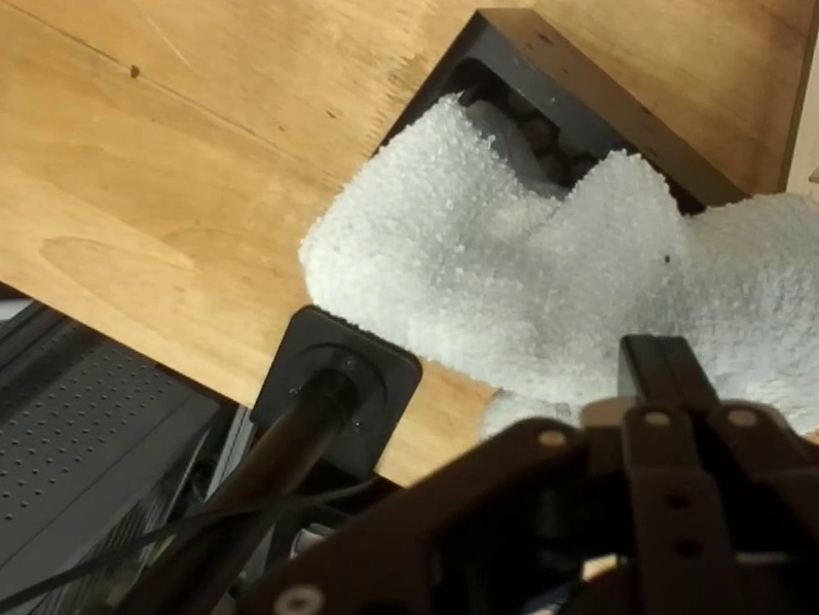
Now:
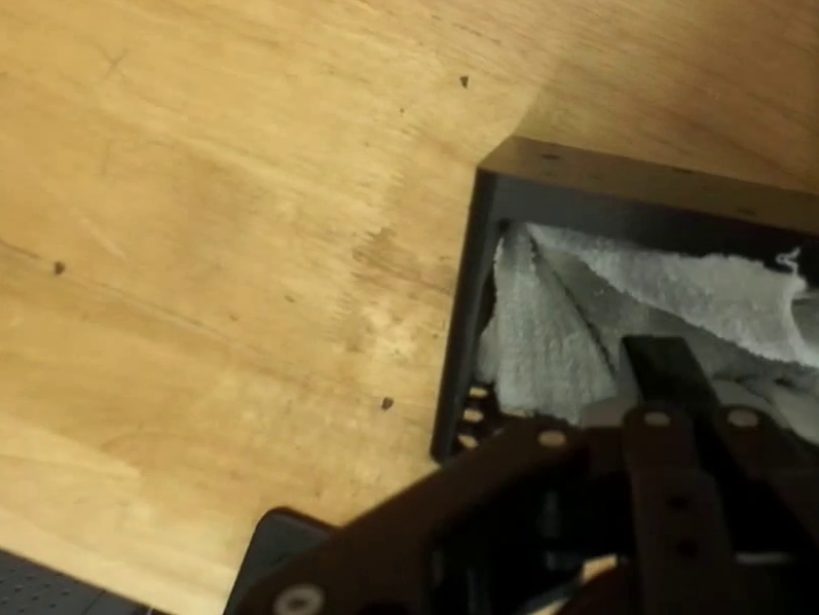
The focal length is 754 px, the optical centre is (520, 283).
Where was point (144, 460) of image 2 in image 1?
[199, 252]
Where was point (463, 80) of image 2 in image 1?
out of view
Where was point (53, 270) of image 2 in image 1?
[130, 74]
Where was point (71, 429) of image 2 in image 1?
[139, 219]
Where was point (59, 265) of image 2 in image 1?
[135, 69]
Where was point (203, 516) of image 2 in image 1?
[247, 307]
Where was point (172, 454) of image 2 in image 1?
[223, 248]
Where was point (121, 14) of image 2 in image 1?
out of view
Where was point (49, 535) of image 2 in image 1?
[117, 312]
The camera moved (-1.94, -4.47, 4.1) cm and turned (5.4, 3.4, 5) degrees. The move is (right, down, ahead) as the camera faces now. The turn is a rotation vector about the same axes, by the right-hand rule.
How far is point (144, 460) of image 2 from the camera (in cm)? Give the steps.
Match in image 1: (199, 252)
Lens distortion: small
Without the rotation = (199, 252) rotated by (-5.4, -3.4, -5) degrees = (146, 354)
Shift in y = 354 - 460 = -106 px
Pixels from centre = 354 - 283 = 71 px
Depth = (focal length · move down - pixels from centre · move ahead) / shift = (754 · (-4.47) - 71 · 4.1) / (-106) = (-3370.38 - 291.1) / (-106) = -3661.48 / (-106) = 34.5 cm
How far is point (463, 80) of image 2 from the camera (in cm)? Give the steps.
Match in image 1: out of view, so can't triangulate
Depth by eye ≈ 29.7 cm
